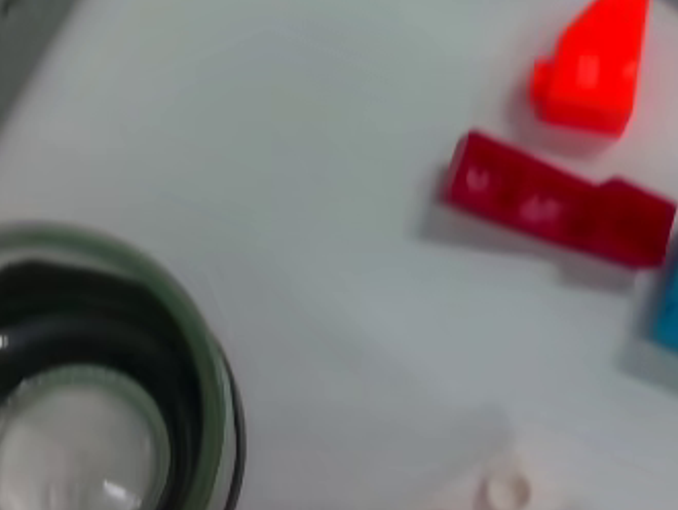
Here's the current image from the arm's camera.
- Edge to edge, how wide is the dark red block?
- 16 millimetres
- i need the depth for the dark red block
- 272 millimetres
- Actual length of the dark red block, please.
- 49 millimetres
